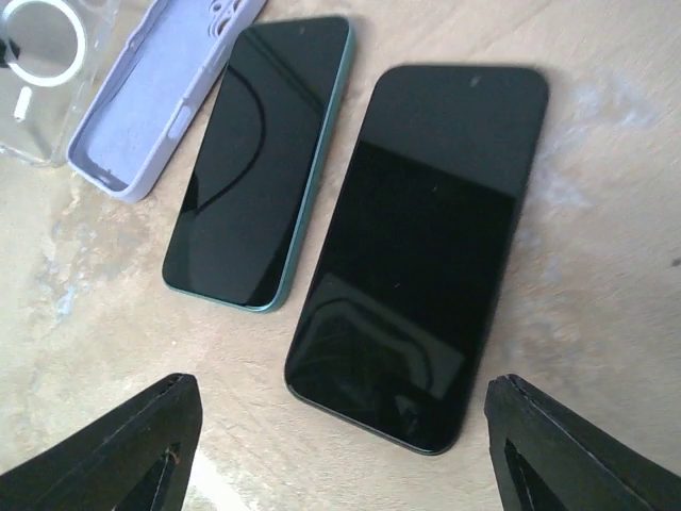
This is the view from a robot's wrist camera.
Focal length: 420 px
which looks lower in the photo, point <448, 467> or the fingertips point <448, 467>
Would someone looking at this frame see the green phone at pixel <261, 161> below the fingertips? no
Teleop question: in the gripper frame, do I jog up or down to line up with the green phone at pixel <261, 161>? up
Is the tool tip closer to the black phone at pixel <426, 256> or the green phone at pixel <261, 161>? black phone
